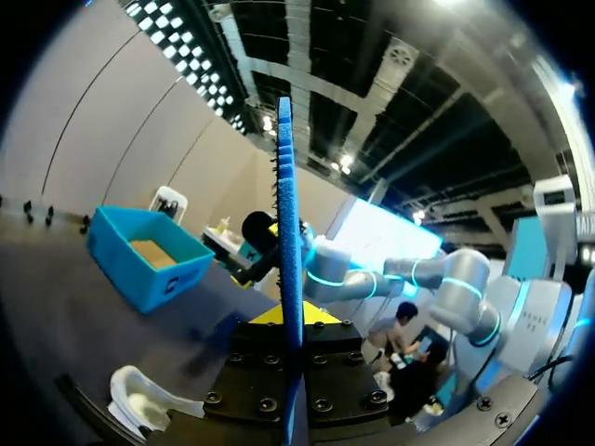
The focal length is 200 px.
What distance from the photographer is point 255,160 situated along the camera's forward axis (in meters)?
2.722

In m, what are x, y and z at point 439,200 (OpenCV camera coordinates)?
(4.376, -0.832, 4.817)

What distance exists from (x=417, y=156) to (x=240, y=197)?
172.59 inches

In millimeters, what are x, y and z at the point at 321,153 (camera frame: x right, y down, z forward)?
(880, -2580, 6524)

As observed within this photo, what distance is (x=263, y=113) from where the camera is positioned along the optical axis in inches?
238.95

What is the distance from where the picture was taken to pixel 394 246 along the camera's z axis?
178.5 cm

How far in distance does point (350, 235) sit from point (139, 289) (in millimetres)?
1987

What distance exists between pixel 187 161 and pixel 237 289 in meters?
2.014

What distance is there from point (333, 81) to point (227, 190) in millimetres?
3385

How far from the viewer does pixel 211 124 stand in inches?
83.90

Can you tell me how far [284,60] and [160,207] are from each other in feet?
13.755

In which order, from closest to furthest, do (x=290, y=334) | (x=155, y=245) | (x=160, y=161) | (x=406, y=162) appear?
(x=290, y=334)
(x=155, y=245)
(x=160, y=161)
(x=406, y=162)

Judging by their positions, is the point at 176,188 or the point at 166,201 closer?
the point at 166,201

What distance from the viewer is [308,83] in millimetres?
3819

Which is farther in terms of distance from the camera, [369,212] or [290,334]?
[369,212]

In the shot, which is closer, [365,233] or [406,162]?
[365,233]

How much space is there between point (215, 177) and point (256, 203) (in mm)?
706

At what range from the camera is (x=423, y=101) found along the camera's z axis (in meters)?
2.725

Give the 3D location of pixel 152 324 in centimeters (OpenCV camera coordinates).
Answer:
(-34.0, 23.2, 33.3)

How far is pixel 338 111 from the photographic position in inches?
174.44

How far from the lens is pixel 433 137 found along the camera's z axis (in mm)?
3271

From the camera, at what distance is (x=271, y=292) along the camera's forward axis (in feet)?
7.644

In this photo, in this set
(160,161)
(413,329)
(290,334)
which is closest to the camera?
(290,334)
